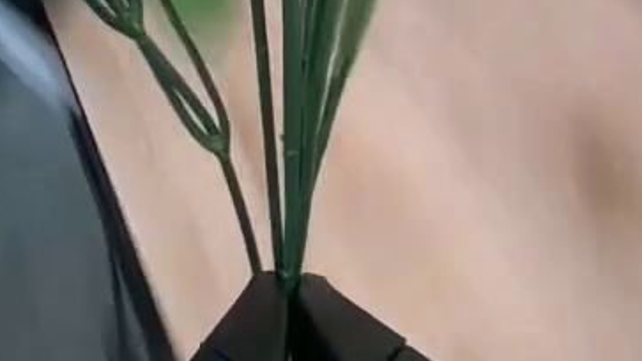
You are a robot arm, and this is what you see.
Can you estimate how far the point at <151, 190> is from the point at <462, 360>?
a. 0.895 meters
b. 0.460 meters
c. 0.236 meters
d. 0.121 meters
c
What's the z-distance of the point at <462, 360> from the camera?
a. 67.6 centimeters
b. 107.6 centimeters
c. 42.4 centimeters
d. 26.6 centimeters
d
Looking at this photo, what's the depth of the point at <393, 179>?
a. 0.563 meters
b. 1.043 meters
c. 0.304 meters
c
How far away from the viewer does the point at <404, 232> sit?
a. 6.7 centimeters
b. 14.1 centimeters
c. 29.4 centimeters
c
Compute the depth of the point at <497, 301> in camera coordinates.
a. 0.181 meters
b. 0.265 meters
b
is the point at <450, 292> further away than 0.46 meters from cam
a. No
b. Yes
a
